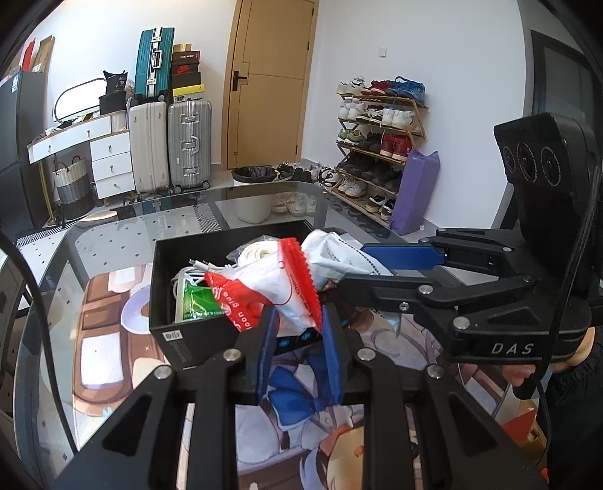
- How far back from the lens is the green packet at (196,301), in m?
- Maybe 0.179 m.
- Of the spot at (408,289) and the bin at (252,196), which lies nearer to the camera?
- Going with the spot at (408,289).
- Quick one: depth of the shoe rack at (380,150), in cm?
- Close to 142.3 cm.
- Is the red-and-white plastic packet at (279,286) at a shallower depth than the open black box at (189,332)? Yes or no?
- yes
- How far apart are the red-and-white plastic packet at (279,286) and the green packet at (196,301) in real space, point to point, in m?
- 0.101 m
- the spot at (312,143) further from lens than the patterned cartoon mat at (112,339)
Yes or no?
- yes
